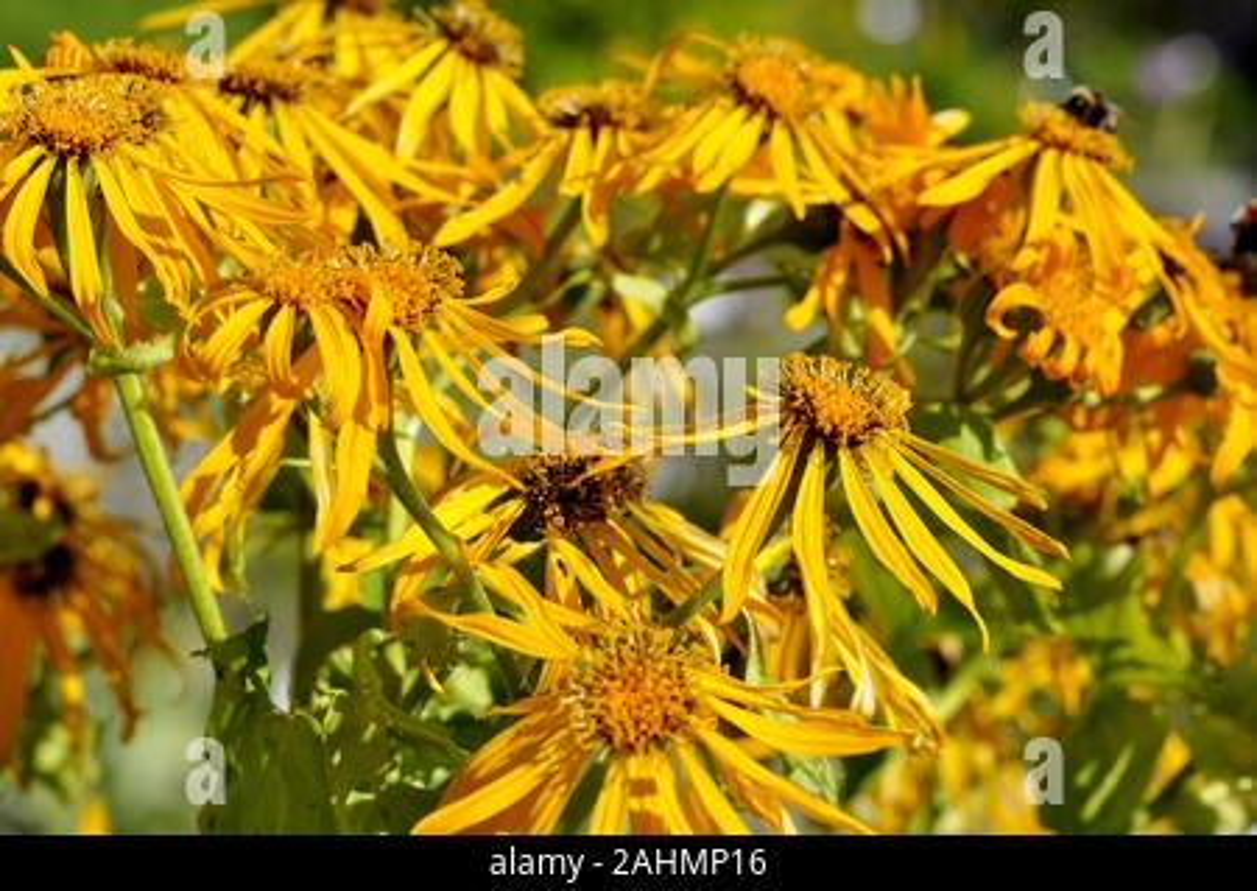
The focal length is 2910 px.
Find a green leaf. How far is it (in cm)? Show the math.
Pixel: (263, 749)
Edge pixels: (233, 638), (286, 830)
Size in pixels = sqrt((286 - 233)^2 + (830 - 638)^2) = 199 px
Real size: about 3.8 cm
Distance from the camera = focal length * real size / size in pixels = 2910 * 3.8 / 199 = 55.6 cm
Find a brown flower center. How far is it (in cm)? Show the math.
Pixel: (635, 691)
Edge pixels: (579, 730), (691, 646)
Size in pixels = sqrt((691 - 579)^2 + (730 - 646)^2) = 140 px
Real size: about 2.4 cm
Distance from the camera = focal length * real size / size in pixels = 2910 * 2.4 / 140 = 49.9 cm
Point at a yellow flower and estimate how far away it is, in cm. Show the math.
Pixel: (643, 738)
Edge pixels: (487, 744), (895, 744)
Size in pixels = 895 - 487 = 408 px
Real size: about 6.9 cm
Distance from the camera = focal length * real size / size in pixels = 2910 * 6.9 / 408 = 49.2 cm
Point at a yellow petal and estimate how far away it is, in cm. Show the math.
Pixel: (755, 529)
Edge pixels: (722, 621), (791, 439)
Size in pixels = sqrt((791 - 722)^2 + (621 - 439)^2) = 195 px
Real size: about 3.5 cm
Distance from the camera = focal length * real size / size in pixels = 2910 * 3.5 / 195 = 52.2 cm
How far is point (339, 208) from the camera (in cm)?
62.9
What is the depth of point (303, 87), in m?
0.64
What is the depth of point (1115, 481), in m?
0.69
